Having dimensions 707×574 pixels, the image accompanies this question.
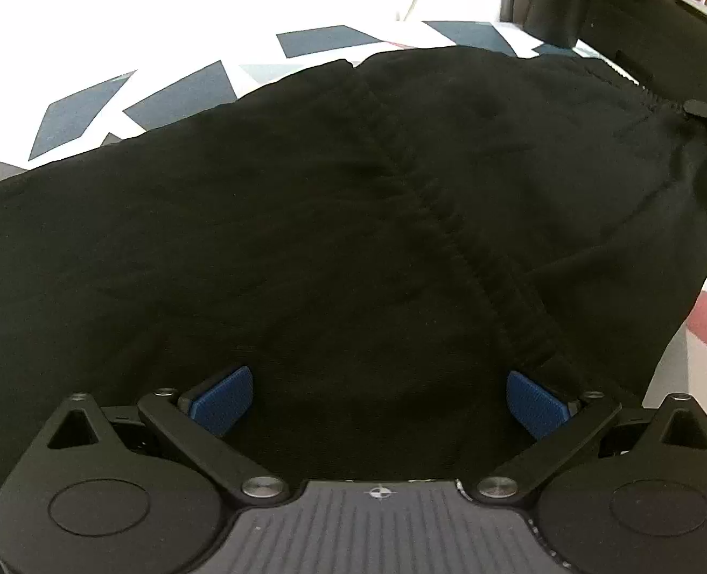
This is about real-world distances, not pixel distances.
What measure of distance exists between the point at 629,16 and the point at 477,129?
44.0cm

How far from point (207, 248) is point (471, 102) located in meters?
0.189

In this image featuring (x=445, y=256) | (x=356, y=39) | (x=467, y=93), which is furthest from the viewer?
(x=356, y=39)

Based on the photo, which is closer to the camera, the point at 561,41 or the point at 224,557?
the point at 224,557

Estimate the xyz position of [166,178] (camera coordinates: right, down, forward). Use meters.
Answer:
(-0.102, -0.058, 0.196)

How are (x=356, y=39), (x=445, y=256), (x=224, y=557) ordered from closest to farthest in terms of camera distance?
(x=224, y=557)
(x=445, y=256)
(x=356, y=39)

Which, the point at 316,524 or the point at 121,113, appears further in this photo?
the point at 121,113

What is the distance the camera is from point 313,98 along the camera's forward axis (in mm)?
214

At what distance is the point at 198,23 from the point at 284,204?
314mm

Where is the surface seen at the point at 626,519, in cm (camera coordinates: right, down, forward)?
(4.2, 3.7, 4.4)

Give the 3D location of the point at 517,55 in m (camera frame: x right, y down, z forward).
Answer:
(0.184, -0.265, 0.376)

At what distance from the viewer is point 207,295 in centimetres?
16.5

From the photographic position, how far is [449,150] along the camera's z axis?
0.708 feet

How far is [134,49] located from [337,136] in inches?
12.43

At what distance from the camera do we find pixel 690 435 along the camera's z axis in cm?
6.4

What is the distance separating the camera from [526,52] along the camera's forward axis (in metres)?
0.387

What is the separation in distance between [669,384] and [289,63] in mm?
395

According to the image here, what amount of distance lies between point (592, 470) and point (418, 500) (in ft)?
0.105

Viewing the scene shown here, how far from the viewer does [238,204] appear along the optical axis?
0.191 metres

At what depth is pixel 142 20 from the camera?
31.0cm

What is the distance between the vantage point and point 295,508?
58mm

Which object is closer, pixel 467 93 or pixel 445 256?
pixel 445 256

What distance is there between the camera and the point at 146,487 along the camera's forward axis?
5.8cm
